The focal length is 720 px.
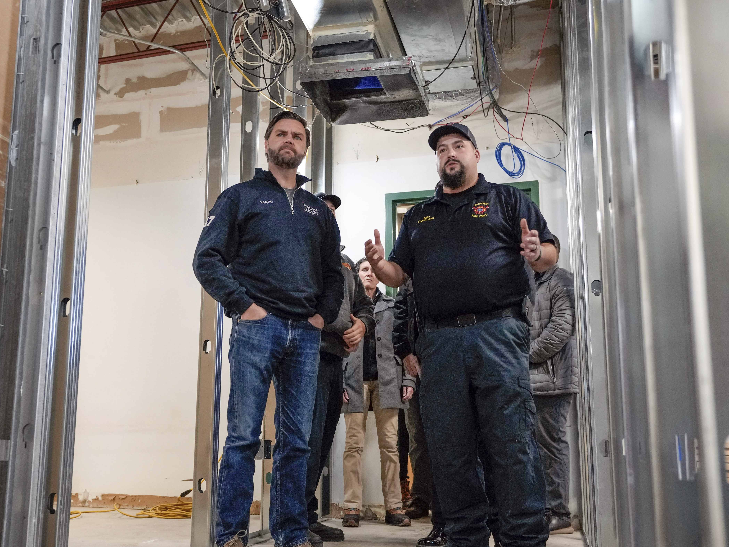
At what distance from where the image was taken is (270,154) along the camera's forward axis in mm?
3032

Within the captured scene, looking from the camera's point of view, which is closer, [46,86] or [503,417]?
[46,86]

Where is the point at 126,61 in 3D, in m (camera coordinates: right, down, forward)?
(-1.96, -1.74, 5.89)

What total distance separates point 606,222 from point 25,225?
1.56 meters

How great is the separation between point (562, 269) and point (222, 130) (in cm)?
213

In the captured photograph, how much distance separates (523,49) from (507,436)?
3.43 metres

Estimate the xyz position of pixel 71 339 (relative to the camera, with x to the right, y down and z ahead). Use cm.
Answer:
(-90, 20, 216)

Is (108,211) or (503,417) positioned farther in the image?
(108,211)

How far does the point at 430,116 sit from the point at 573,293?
5.69 feet

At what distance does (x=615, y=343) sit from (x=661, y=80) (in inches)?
17.3

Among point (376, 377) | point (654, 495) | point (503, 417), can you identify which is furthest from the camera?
point (376, 377)

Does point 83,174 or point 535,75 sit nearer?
point 83,174

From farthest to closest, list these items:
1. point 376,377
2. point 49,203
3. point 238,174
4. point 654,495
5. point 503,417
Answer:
point 238,174 → point 376,377 → point 503,417 → point 49,203 → point 654,495

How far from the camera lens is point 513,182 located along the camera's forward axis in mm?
4898

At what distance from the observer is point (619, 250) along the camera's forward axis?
37.5 inches

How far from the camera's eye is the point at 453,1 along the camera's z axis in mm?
3686

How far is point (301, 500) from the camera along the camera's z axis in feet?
9.07

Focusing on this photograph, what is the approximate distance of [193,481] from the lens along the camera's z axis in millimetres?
3029

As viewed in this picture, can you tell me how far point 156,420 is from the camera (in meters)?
5.10

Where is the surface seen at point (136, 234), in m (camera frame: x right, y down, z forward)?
(-1.73, -0.30, 5.39)

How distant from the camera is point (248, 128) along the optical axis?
11.8 ft

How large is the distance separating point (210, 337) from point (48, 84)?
52.5 inches

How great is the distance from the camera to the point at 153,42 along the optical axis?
5.75 metres
